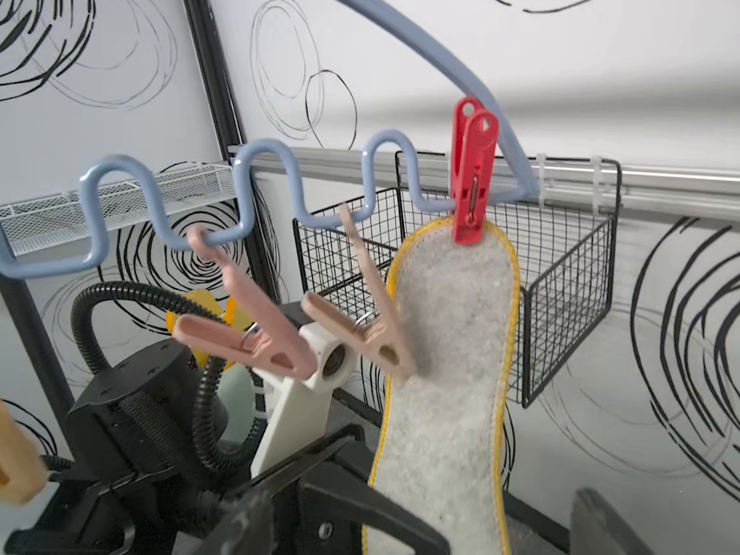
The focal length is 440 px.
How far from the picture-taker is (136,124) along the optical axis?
0.778 m

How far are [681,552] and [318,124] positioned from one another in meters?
0.675

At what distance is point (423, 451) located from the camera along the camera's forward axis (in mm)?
216

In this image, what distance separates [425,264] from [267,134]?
67.0cm

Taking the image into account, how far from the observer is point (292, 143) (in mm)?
749

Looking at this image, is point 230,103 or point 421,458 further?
point 230,103

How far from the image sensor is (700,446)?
15.38 inches

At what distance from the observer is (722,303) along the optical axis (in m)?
0.337

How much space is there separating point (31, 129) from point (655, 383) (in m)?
0.885

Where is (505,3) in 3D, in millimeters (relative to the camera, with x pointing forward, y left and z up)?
(376, -125, 235)

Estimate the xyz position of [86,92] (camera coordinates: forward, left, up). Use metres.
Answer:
(0.729, 0.436, 0.272)

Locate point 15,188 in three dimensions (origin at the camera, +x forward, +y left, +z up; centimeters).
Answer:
(70.4, 51.3, 12.5)

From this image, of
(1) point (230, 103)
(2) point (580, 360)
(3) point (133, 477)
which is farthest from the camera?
(1) point (230, 103)

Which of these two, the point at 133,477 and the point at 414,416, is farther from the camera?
the point at 133,477

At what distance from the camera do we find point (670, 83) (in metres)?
0.299

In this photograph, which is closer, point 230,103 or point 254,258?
point 230,103

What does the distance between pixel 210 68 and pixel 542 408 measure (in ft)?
2.496

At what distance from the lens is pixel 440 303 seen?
8.00 inches

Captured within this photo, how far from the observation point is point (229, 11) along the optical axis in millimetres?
743

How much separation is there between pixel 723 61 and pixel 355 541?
372 millimetres

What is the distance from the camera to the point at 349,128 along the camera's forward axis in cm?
61.9

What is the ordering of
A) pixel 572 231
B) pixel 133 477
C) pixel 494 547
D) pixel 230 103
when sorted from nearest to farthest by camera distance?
pixel 494 547, pixel 133 477, pixel 572 231, pixel 230 103

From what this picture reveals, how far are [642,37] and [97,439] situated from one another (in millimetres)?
446
